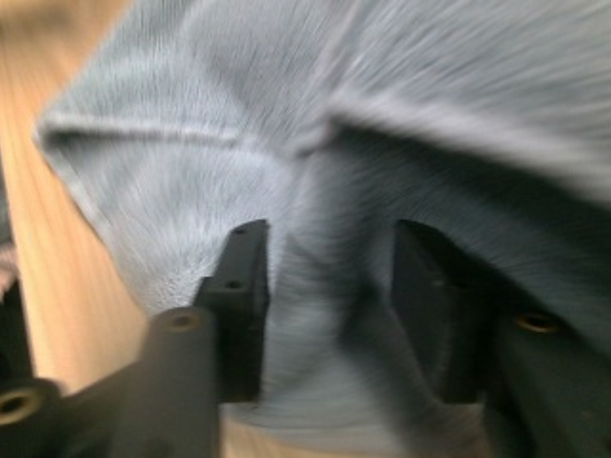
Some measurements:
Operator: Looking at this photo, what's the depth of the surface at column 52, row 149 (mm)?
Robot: 187 mm
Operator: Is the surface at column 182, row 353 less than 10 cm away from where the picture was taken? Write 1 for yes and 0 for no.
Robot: 1
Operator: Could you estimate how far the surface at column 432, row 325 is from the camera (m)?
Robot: 0.079 m
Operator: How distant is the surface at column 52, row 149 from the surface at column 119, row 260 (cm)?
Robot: 6.9 cm
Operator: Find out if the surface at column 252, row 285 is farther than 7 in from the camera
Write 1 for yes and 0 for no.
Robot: 0
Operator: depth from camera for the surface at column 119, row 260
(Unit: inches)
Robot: 6.4 in
